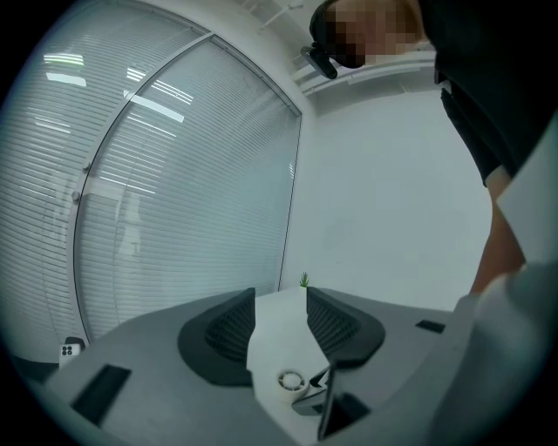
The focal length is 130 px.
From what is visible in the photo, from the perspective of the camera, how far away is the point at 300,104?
3.613 feet

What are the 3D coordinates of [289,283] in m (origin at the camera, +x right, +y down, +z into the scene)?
(0.075, 0.479, 0.974)

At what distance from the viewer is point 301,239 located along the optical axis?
108.5 centimetres

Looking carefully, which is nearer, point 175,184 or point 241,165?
point 175,184

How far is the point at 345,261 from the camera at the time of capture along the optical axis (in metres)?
0.878

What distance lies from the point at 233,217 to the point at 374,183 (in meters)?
1.033

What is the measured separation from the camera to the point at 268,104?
2.715 feet

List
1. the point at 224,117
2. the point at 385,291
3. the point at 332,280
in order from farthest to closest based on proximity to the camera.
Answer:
the point at 332,280, the point at 385,291, the point at 224,117

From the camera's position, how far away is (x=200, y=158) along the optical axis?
53.4 cm

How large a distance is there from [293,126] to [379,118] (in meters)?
0.873

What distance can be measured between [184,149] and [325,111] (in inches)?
66.60

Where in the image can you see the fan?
(290,379)

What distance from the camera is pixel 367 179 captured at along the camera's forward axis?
0.902m

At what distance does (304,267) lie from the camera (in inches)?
40.95

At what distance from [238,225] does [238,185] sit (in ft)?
0.730

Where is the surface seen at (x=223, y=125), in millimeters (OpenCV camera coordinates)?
(-308, -541, 596)

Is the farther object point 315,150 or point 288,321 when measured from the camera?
point 315,150

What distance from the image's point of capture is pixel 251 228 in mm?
766
